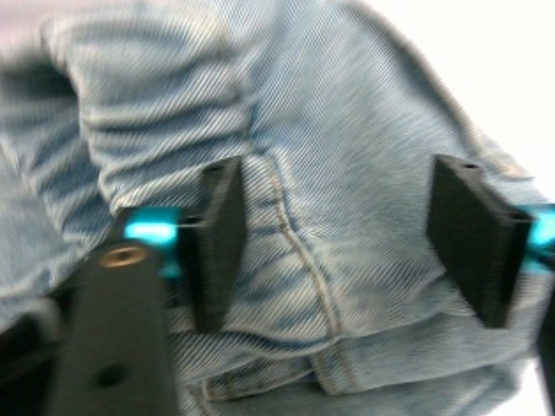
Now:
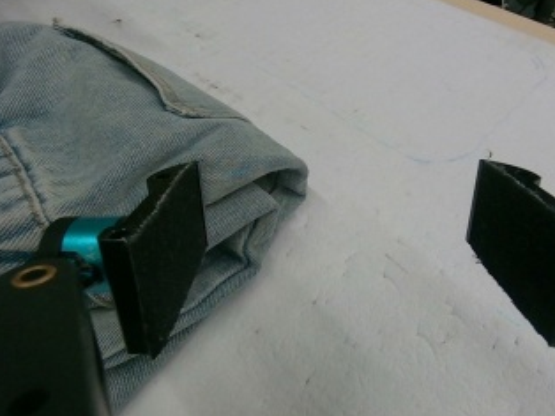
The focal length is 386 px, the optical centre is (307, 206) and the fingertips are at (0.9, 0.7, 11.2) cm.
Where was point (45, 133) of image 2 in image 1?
[309, 156]
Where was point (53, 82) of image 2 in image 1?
[325, 79]
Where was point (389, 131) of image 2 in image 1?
out of view
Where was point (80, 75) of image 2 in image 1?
[358, 77]
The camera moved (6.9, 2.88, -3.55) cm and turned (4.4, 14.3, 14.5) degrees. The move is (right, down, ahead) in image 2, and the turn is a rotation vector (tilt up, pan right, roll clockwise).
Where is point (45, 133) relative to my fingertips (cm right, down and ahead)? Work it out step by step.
In image 1: (309, 156)
Lens distortion: small
With the camera's turn undone = (309, 156) rotated by (-4.4, -14.3, -14.5) degrees = (203, 198)
Disparity in x = 203 - 45 = 158 px
Pixels from centre = 203 - 307 = -104 px
Depth = (focal length × move right - pixels from centre × move ahead) / disparity = (386 × 6.9 - (-104) × (-3.55)) / 158 = (2663.4 - 369.2) / 158 = 2294.2 / 158 = 14.5 cm
Right of the camera ≈ -10.0 cm
Down from the camera ≈ -2.8 cm
Offset = (right, down, depth) - fingertips = (-10.0, -2.8, 14.5) - (0.9, 0.7, 11.2) = (-10.9, -3.5, 3.3) cm
Would closing now pinch that exact spot? no
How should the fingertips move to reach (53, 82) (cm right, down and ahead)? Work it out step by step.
In image 1: (325, 79)
Lens distortion: small
With the camera's turn undone = (325, 79) rotated by (-4.4, -14.3, -14.5) degrees = (200, 120)
Disparity in x = 200 - 53 = 147 px
Pixels from centre = 200 - 307 = -107 px
Depth = (focal length × move right - pixels from centre × move ahead) / disparity = (386 × 6.9 - (-107) × (-3.55)) / 147 = (2663.4 - 379.85) / 147 = 2283.55 / 147 = 15.5 cm
Right of the camera = (x - centre x) × depth / focal length = (53 - 307) × 15.5 / 386 = -10.2 cm
Down from the camera = (y - centre y) × depth / focal length = (82 - 206) × 15.5 / 386 = -5.0 cm
Offset = (right, down, depth) - fingertips = (-10.2, -5.0, 15.5) - (0.9, 0.7, 11.2) = (-11.1, -5.7, 4.3) cm
Would closing now pinch that exact spot? no
